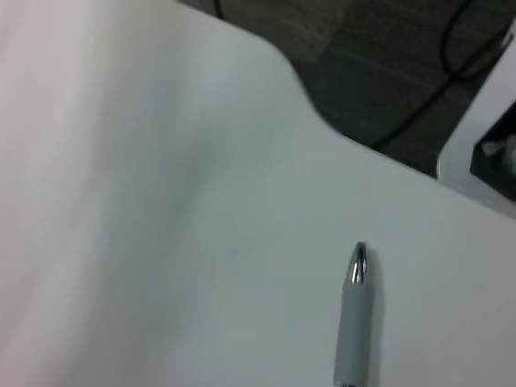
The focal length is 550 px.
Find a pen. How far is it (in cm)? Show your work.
Pixel: (351, 357)
Opposite edges: (337, 338), (369, 340)
Apparent span = √((369 − 337)² + (340 − 338)²) = 32 px
Actual span ≈ 1.2 cm
Depth = focal length × actual span / apparent span = 550 × 1.2 / 32 = 20.6 cm
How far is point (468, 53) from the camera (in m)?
0.90
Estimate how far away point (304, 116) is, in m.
0.25
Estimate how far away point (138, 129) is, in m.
0.29
